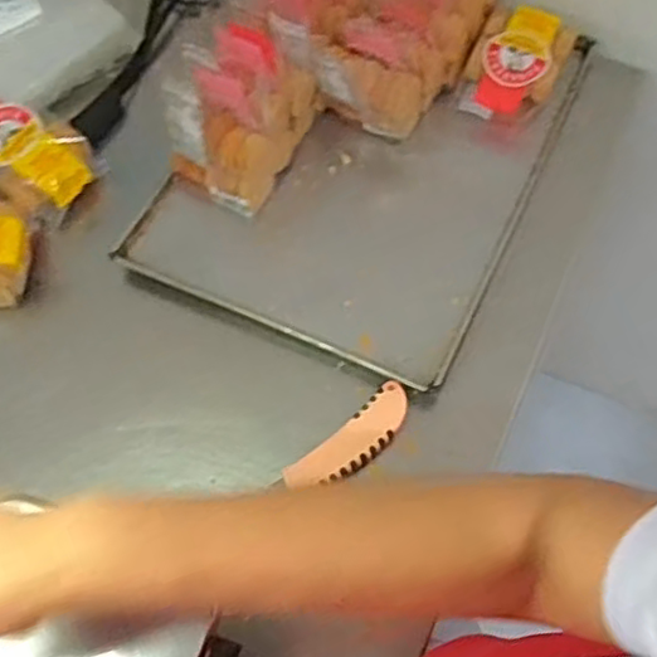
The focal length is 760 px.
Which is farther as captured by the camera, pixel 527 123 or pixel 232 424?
pixel 527 123

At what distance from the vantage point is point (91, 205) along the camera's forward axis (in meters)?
0.76

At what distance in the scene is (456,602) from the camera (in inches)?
12.95

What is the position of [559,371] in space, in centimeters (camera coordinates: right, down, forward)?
(44.2, 8.2, 141.5)

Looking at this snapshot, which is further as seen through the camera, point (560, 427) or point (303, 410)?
point (560, 427)

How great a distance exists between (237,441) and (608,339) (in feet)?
2.99

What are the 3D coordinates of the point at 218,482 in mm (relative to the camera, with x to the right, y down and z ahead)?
(-89, 126, 620)

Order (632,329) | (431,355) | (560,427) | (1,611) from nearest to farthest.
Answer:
(1,611), (431,355), (632,329), (560,427)

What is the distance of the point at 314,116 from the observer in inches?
29.93

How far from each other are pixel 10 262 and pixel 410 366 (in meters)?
0.35

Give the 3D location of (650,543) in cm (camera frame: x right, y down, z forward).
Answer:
(11.9, 7.9, 26.6)

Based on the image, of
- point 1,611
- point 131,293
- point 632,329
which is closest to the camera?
point 1,611

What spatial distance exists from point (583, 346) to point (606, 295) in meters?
0.12

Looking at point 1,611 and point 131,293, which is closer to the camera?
point 1,611

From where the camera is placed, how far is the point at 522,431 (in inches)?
57.37

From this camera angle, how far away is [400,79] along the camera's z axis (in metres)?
0.69

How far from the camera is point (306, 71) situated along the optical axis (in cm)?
70.2

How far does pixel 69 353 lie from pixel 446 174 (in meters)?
0.39

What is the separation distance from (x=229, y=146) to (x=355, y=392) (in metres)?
0.23

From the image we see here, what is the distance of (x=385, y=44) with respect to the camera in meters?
0.69

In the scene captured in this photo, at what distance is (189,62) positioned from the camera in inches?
25.89

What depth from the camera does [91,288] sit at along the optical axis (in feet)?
2.40

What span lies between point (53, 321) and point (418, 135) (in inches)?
15.39
